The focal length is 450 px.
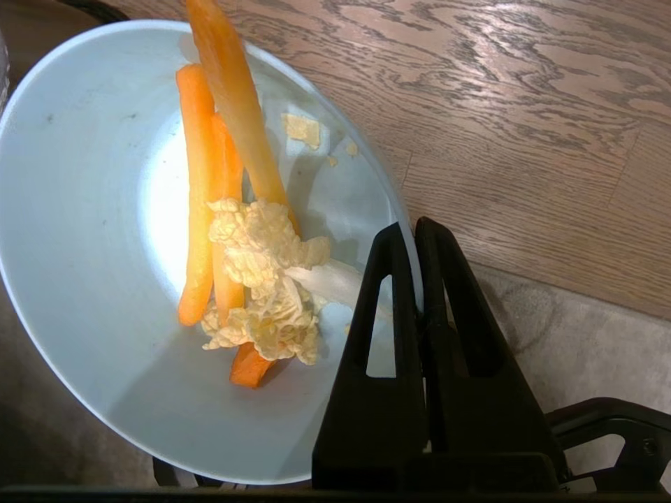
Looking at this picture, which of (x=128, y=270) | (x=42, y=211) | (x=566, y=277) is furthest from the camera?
(x=566, y=277)

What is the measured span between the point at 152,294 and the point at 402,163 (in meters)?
0.57

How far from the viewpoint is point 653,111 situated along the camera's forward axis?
1.947 feet

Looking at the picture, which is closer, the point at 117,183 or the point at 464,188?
the point at 117,183

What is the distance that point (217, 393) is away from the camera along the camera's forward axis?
153 mm

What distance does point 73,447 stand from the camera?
102.4 cm

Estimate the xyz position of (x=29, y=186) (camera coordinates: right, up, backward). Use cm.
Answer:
(-8.4, 1.8, -13.1)

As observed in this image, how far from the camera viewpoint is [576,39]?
23.33 inches

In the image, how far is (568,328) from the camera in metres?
0.71

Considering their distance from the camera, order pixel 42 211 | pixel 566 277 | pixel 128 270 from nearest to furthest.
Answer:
pixel 42 211 < pixel 128 270 < pixel 566 277

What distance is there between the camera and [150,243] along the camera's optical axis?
0.17m

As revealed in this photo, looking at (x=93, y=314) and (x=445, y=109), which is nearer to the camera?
(x=93, y=314)

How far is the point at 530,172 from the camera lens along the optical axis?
656 mm

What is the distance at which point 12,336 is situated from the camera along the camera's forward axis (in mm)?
964

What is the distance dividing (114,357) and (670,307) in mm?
794

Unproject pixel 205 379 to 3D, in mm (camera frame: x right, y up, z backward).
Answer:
(-43, -43, -156)

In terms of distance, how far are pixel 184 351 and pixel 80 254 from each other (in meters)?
0.04

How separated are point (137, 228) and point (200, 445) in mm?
76

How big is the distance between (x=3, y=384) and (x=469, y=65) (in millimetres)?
1112

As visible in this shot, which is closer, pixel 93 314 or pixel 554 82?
pixel 93 314

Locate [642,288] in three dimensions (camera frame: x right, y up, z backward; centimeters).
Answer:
(48.6, -5.9, -66.5)

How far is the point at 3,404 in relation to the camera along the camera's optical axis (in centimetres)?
102.7

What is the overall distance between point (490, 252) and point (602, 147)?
0.737ft
